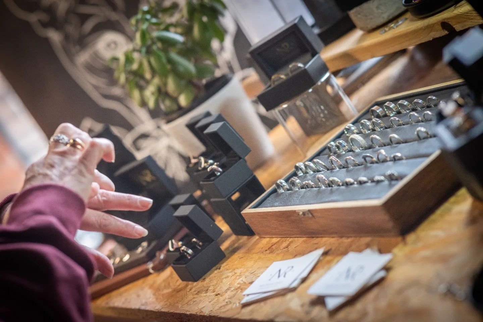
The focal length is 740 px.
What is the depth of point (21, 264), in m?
0.760
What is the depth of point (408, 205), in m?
0.791
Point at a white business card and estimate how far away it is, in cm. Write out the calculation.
Location: (350, 274)
Endpoints: (309, 293), (391, 254)
Span in pixels = sqrt((391 - 309)^2 + (293 - 254)^2) = 91 px
True span ≈ 9.6 cm
Distance from the camera = focal length * true span / span in pixels = 740 * 9.6 / 91 = 78.1 cm
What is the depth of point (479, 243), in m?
0.712
